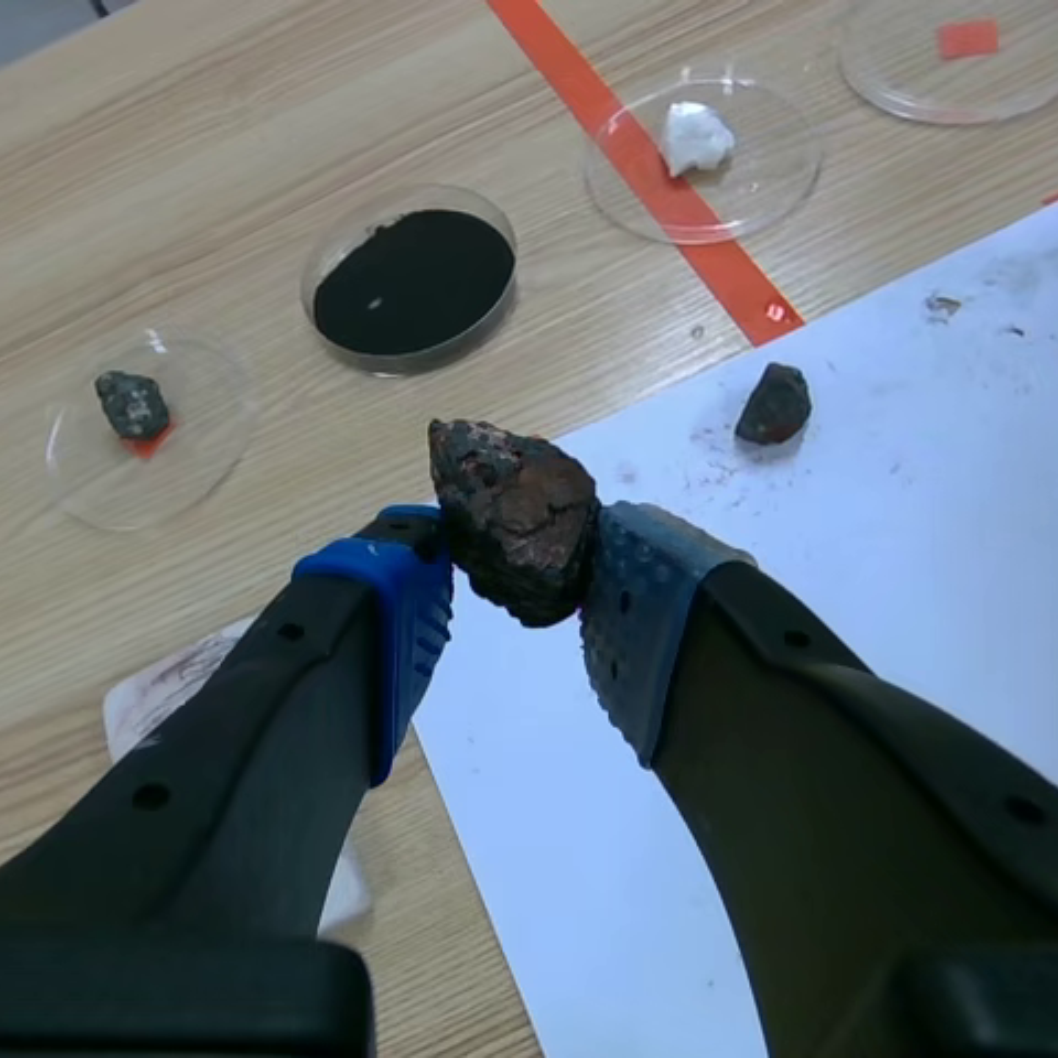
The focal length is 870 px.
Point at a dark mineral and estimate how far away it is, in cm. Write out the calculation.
Position in the image: (514, 508)
Edges: (446, 523), (596, 523)
Size in the image = 596 - 446 = 150 px
Actual size ~ 2.3 cm
Depth = focal length * actual size / size in the image = 870 * 2.3 / 150 = 13.3 cm
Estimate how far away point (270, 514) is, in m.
0.322
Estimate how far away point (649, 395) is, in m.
0.309
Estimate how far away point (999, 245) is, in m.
0.304
